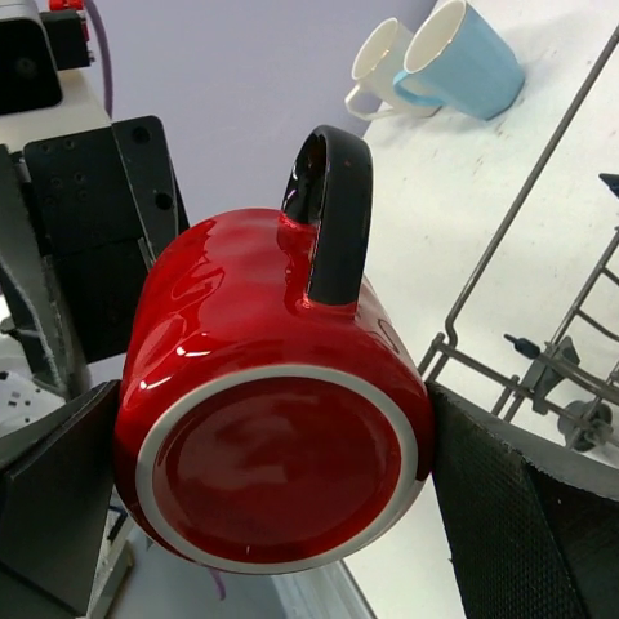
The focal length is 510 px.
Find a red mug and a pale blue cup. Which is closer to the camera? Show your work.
Red mug: at (274, 428), depth ≈ 11.1 cm
Pale blue cup: at (457, 54), depth ≈ 49.7 cm
Compare the depths: 11.1 < 49.7
Closer: red mug
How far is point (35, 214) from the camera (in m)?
0.220
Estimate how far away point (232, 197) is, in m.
0.825
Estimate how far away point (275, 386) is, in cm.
10.6
